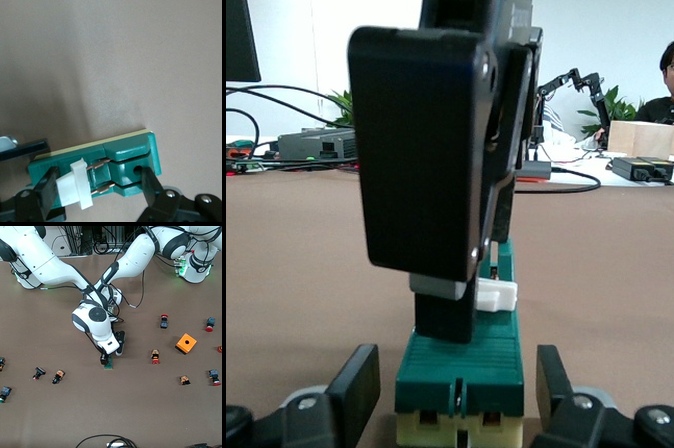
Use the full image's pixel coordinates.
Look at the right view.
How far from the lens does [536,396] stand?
0.152 meters

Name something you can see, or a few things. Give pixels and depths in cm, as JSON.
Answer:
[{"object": "switch", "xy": [462, 359], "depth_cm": 14.3}]

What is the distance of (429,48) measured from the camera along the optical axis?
0.096 metres

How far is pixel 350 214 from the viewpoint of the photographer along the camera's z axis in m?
0.444

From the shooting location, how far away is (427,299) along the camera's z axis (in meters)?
0.146

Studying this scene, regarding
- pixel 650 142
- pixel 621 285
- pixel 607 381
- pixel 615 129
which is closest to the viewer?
pixel 607 381

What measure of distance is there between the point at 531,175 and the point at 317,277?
45.7 centimetres

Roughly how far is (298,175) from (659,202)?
0.537 metres

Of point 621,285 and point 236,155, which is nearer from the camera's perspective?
point 621,285

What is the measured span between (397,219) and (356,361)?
2.25 inches

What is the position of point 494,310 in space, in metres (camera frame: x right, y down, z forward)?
(0.018, 0.035, 0.161)

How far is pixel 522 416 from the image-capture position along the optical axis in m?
0.132

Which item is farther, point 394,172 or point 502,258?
point 502,258

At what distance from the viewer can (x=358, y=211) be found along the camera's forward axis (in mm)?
453

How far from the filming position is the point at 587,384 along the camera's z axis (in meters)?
0.172

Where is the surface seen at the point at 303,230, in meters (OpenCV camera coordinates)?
(-0.134, 0.006, 0.387)

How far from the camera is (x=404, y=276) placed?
287 mm

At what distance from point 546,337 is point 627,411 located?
0.193ft
